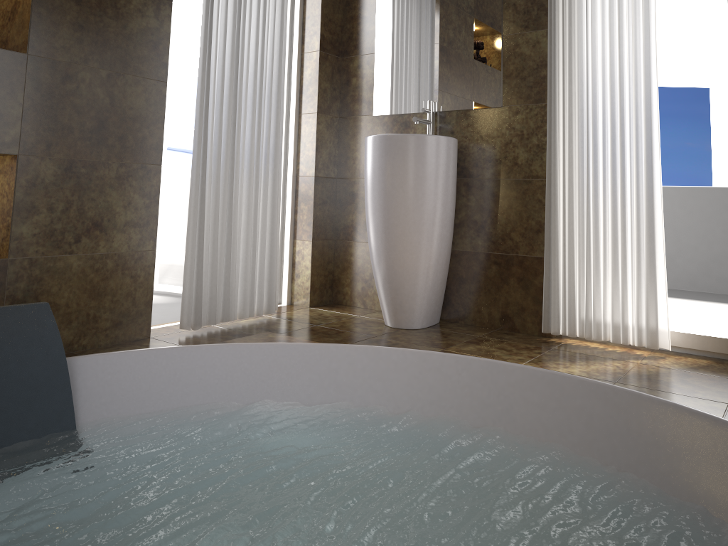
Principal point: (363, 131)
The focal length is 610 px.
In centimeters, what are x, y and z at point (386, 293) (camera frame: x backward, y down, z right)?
(-287, 76, 10)

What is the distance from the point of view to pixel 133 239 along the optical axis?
2492mm

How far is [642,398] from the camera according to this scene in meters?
1.28

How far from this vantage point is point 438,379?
1.53 m

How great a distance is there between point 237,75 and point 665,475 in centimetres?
230

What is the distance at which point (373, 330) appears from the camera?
9.18 feet

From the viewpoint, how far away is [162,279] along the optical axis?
12.5 feet

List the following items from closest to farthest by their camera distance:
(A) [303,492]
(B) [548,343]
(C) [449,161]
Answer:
(A) [303,492] < (B) [548,343] < (C) [449,161]

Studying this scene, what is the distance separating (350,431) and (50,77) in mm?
1663

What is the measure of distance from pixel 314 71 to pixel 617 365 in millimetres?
2106

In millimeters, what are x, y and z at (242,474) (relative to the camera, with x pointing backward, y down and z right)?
(-1129, 630, -224)

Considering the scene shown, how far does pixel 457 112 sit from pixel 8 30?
2.03 m

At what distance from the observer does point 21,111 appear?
216cm

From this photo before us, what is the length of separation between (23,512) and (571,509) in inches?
35.4

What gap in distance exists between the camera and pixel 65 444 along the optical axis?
122 centimetres

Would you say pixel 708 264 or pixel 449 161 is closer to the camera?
pixel 449 161

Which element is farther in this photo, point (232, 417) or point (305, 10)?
point (305, 10)

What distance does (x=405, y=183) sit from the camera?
2810 millimetres

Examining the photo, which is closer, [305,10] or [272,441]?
[272,441]

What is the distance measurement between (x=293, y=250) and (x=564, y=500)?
8.17 feet

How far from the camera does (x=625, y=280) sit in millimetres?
2568

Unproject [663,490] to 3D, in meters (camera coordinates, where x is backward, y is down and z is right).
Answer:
(-1.14, 0.67, 0.56)

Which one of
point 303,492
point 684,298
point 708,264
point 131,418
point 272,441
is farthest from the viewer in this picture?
point 708,264
